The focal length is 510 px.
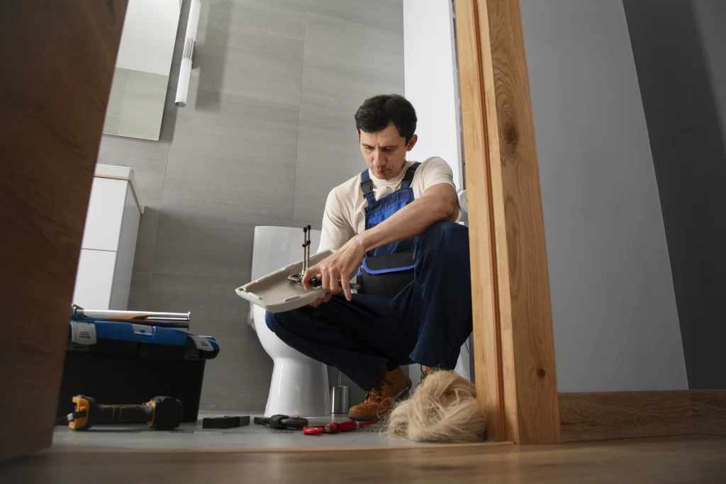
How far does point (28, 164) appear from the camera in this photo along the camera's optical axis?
0.39m

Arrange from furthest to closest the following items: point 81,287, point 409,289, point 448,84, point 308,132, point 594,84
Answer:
point 308,132, point 448,84, point 81,287, point 409,289, point 594,84

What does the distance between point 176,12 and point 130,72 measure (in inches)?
14.0

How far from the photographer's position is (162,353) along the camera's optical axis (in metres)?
0.99

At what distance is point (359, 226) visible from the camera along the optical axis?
149 cm

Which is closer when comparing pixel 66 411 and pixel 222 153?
pixel 66 411

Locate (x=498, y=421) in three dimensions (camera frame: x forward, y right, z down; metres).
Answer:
(0.72, 0.19, 0.25)

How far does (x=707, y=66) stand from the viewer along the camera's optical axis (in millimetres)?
1068

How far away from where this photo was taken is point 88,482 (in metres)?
0.33

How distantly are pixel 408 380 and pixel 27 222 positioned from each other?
1.14 m

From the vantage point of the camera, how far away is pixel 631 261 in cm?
92

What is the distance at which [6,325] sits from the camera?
0.37 meters

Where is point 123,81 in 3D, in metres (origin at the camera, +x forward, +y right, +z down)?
(2.07, -0.97, -0.65)

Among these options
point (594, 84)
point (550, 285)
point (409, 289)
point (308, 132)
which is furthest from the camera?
point (308, 132)

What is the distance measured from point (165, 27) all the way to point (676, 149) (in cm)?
199

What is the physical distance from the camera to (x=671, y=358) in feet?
2.99

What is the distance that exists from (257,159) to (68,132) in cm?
173

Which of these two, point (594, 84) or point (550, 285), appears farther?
point (594, 84)

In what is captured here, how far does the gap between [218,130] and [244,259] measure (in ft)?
1.87

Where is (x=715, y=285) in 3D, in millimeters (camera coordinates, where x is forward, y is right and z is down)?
(975, 667, 83)

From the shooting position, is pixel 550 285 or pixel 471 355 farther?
pixel 471 355

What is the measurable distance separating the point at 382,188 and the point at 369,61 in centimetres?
121

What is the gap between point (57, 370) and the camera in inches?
17.8
